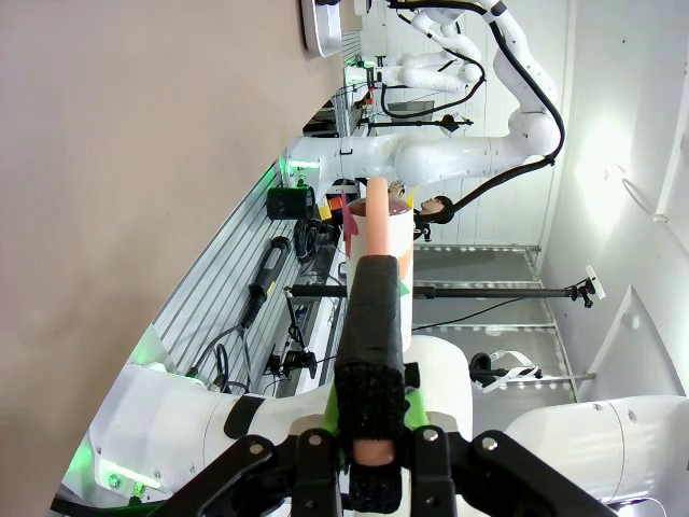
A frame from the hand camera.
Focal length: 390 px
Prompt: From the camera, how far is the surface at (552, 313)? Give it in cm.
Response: 353

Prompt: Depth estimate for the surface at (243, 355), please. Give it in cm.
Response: 74

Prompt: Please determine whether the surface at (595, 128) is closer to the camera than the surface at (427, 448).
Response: Nope

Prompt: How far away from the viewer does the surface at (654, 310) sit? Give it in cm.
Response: 192

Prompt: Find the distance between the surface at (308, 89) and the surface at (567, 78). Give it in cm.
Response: 368

